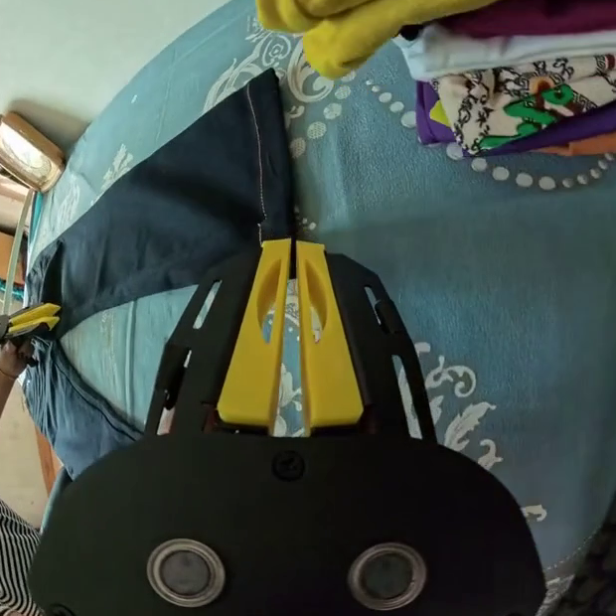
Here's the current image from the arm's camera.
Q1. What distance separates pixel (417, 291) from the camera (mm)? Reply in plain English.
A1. Its depth is about 168 millimetres.

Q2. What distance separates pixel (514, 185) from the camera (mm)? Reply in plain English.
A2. Approximately 137 millimetres.

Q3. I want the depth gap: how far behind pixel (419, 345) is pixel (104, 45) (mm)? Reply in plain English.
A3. My estimate is 190 millimetres.

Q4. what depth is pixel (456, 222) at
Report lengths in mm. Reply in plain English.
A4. Roughly 157 millimetres.

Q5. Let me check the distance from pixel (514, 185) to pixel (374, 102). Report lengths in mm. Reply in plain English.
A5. I get 131 millimetres.

